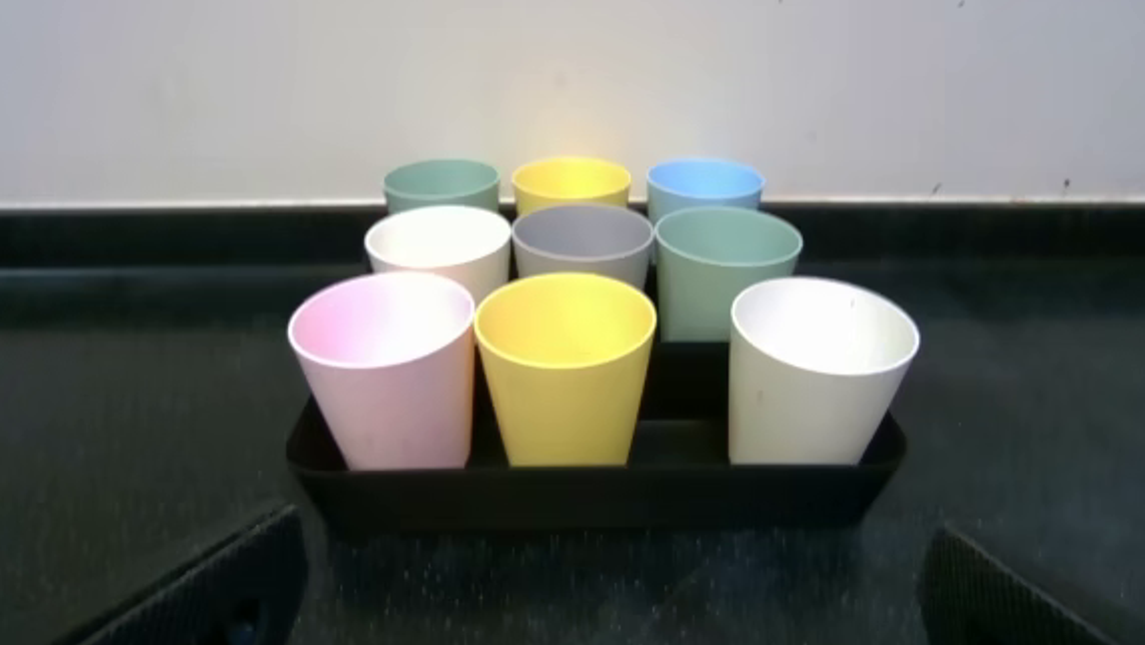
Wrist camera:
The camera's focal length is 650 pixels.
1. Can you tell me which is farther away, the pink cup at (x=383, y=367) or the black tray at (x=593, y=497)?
The black tray.
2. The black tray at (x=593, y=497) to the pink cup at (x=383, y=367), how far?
Roughly 10.1 centimetres.
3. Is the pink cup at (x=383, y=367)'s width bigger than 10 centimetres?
No.
